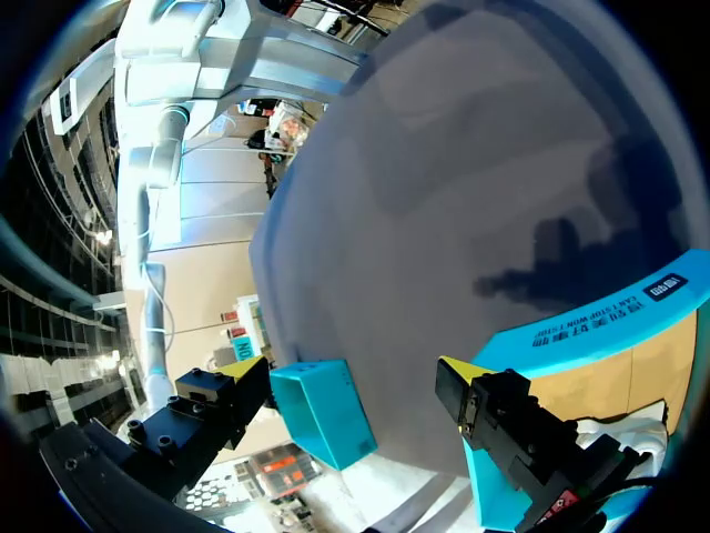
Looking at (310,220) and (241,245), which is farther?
(241,245)

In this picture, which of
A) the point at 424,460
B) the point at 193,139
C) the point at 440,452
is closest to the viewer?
the point at 440,452

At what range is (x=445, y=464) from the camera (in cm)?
36.1

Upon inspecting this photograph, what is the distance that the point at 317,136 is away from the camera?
0.578 m

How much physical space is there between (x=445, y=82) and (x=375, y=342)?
537mm

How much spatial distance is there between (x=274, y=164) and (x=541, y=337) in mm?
3134

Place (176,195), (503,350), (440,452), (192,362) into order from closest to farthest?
1. (503,350)
2. (440,452)
3. (176,195)
4. (192,362)

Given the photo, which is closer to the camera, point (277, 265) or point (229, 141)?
point (277, 265)

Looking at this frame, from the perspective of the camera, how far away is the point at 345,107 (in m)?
0.476

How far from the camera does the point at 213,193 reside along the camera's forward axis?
223.2 cm

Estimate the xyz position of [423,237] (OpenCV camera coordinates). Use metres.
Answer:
(0.117, -0.059, 0.378)

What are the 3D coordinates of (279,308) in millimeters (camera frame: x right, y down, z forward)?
(-311, 151, 946)

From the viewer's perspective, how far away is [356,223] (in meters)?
0.502

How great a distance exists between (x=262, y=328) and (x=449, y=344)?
1891mm

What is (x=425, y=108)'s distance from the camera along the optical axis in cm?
32.3

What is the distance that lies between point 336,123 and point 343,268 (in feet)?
1.214

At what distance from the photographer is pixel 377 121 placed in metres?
0.409

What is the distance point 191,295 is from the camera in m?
1.897

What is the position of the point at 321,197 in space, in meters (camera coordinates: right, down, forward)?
(-0.084, -0.198, 0.596)

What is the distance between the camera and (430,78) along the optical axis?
29.5 cm

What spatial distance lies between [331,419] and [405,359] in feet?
0.872

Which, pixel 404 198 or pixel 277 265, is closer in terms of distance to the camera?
pixel 404 198

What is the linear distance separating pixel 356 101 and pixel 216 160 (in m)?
2.693
